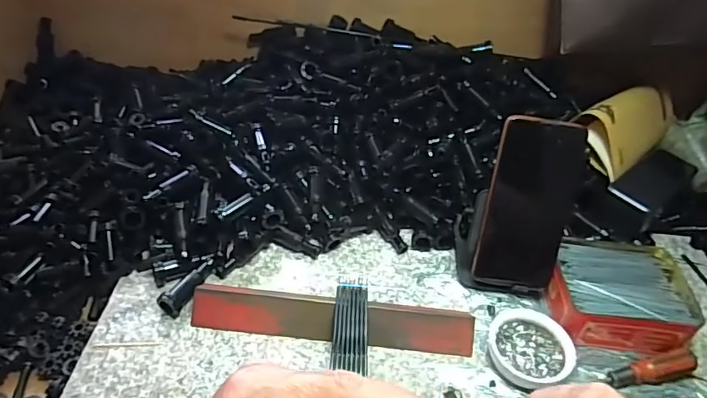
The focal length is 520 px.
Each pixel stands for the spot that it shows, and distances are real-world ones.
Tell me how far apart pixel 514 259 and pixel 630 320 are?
43.4cm

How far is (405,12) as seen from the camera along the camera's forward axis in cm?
71.4

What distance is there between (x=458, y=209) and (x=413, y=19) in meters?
0.290

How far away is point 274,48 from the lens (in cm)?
71.1

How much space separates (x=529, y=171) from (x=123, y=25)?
27.41 inches

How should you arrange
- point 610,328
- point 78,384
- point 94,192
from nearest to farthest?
point 78,384
point 610,328
point 94,192

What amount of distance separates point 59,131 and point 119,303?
0.230 metres

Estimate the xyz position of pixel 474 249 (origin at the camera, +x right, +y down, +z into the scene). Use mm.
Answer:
(122, 51, 525)

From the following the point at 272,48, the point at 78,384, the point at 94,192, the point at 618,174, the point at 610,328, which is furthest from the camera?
the point at 272,48

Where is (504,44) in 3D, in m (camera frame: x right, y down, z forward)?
(0.213, -0.219, 0.729)

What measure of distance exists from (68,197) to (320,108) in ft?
0.974

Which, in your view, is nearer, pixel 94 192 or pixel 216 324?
pixel 216 324

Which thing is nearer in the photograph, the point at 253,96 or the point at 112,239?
the point at 112,239

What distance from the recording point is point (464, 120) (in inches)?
26.30

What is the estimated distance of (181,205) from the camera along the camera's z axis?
54.4cm

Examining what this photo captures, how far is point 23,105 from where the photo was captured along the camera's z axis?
2.334ft

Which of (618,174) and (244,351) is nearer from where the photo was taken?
(244,351)

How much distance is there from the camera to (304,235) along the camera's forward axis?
0.563 m

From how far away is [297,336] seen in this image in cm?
48.5

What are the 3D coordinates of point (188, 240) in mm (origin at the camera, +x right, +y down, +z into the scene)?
(-168, 42, 525)

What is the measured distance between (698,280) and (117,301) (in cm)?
61.6

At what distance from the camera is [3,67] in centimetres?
70.2

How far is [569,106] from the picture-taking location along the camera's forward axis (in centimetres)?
70.2
